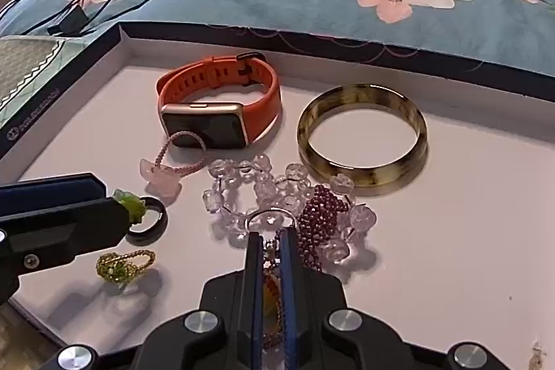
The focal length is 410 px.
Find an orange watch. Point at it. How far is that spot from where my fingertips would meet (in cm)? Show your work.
Where the fingertips would meet: pixel (271, 256), depth ≈ 12.9 cm
Orange watch: pixel (223, 124), depth ≈ 19.0 cm
Ahead = object depth - fingertip depth = 19.0 - 12.9 = 6.1 cm
Right of the fingertips ≈ -2.2 cm
Down from the fingertips ≈ -4.6 cm
Distance = √(ahead² + right² + down²) = √(6.1² + (-2.2)² + (-4.6)²) = 8.0 cm
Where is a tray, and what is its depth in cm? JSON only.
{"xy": [494, 248], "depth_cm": 14.0}
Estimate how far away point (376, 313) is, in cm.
13.3
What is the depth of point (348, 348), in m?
0.073
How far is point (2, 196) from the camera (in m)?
0.124
